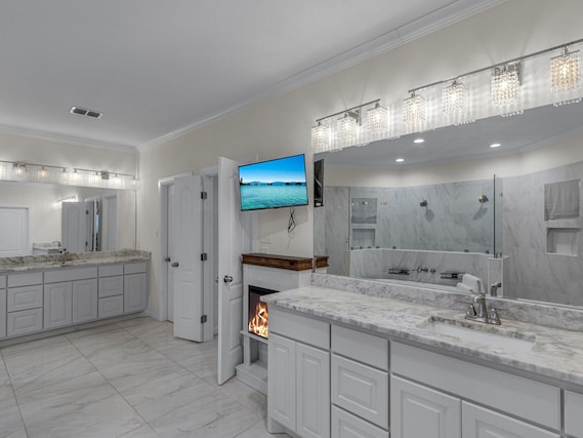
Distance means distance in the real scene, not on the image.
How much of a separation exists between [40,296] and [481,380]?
187 inches

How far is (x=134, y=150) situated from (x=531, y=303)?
5560 mm

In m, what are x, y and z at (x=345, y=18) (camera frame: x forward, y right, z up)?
(2.09, 0.35, 1.30)

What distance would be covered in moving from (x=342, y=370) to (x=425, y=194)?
3.96 feet

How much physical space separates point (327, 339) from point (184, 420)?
1.35 m

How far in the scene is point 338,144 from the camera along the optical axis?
254 centimetres

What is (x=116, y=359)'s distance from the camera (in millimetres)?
3449

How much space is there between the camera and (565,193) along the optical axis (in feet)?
5.27

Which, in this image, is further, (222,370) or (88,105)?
(88,105)

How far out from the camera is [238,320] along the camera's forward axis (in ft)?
10.1

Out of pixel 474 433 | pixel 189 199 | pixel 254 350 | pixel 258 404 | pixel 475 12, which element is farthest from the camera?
pixel 189 199

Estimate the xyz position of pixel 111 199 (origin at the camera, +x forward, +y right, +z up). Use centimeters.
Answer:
(505, -280, 30)

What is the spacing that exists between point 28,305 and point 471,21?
5.21 m

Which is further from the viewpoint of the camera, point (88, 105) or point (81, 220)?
point (81, 220)

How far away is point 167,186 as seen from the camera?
15.6 feet

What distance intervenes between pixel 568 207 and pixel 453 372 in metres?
1.02

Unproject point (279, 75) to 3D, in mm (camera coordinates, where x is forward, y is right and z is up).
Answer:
(2871, -108, 1276)

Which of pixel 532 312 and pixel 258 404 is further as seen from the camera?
pixel 258 404

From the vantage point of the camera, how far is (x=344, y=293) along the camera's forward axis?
240 cm

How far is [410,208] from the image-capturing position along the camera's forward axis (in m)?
2.16

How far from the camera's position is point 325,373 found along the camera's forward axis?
189cm

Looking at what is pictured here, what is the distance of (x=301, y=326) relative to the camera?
203cm

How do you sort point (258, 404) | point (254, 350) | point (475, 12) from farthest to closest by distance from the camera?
1. point (254, 350)
2. point (258, 404)
3. point (475, 12)
